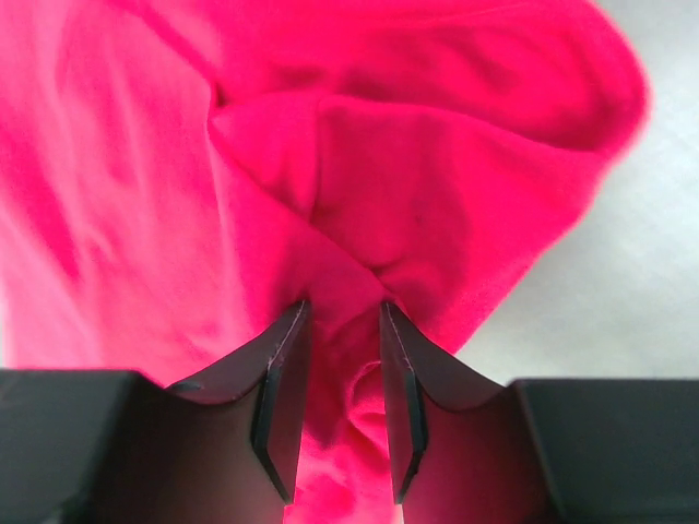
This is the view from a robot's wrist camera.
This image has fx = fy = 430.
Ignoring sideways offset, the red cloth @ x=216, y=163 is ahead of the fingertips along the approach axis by 2.7 cm.
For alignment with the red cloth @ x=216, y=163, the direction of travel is left.
